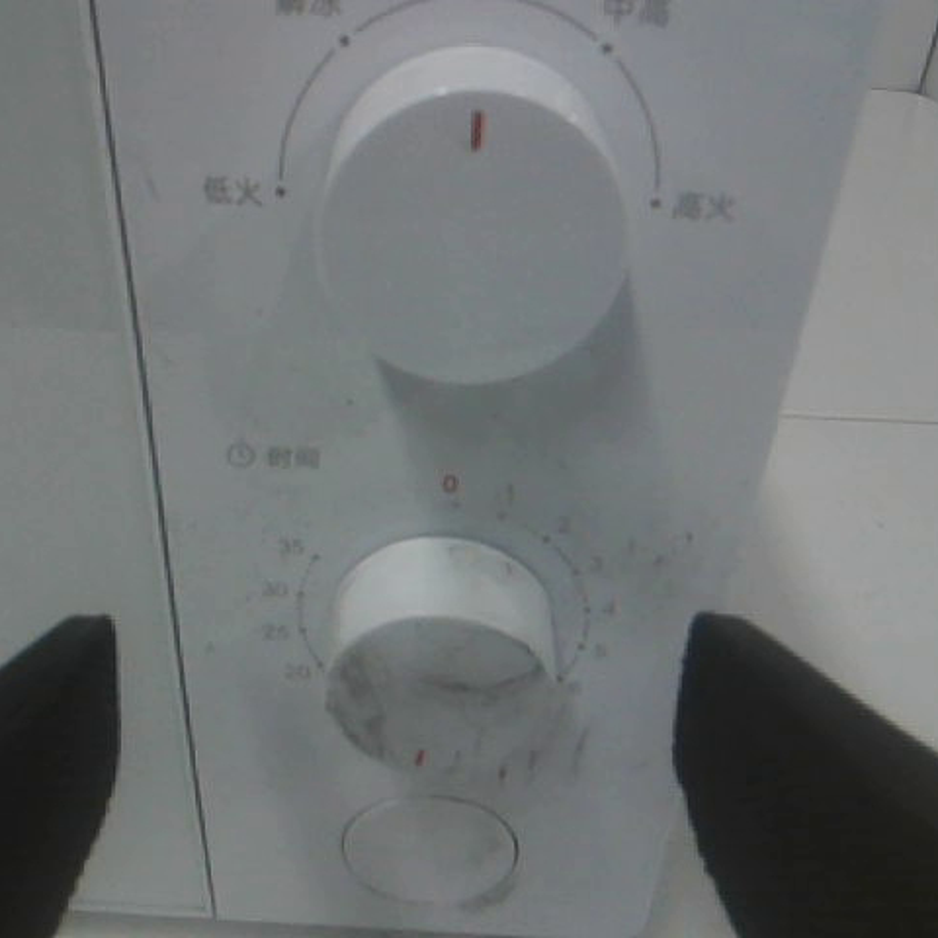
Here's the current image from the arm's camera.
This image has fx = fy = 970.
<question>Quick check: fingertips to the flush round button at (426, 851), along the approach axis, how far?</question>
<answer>Approximately 2.1 inches</answer>
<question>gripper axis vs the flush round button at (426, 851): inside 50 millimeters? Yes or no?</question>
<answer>No</answer>
